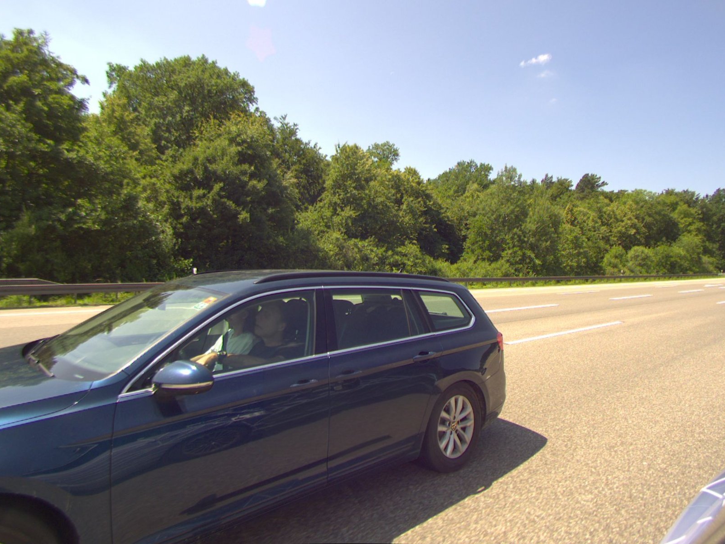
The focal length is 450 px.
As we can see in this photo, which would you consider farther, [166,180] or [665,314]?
[166,180]

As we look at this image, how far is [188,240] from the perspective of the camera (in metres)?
24.5

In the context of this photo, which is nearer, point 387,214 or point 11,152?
point 11,152

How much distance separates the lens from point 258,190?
26.0m

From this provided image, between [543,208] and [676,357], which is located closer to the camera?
[676,357]

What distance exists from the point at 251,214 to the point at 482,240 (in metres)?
29.1

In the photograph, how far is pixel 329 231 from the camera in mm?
30126

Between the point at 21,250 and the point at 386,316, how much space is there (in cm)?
2054

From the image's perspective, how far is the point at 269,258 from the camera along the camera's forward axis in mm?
28032

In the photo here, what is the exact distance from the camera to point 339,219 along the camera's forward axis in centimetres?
3280

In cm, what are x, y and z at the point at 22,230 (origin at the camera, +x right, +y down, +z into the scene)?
(-1404, -166, 1834)

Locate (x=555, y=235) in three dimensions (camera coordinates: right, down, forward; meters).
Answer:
(20.44, -3.68, 47.97)

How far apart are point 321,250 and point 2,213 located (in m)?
16.5

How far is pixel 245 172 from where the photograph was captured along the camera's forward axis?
28478 mm

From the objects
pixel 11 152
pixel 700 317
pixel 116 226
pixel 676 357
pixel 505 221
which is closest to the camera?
pixel 676 357

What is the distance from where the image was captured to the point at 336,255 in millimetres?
31015

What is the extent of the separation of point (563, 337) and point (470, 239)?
41.2m

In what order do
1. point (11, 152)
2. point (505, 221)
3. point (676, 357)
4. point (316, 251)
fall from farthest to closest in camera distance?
point (505, 221) > point (316, 251) > point (11, 152) > point (676, 357)

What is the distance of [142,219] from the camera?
24.5 metres

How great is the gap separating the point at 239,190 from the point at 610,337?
2059cm

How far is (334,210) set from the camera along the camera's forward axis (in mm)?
35643

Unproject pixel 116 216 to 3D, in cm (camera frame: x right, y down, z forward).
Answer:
(-1183, -254, 2136)

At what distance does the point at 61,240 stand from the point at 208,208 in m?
8.45
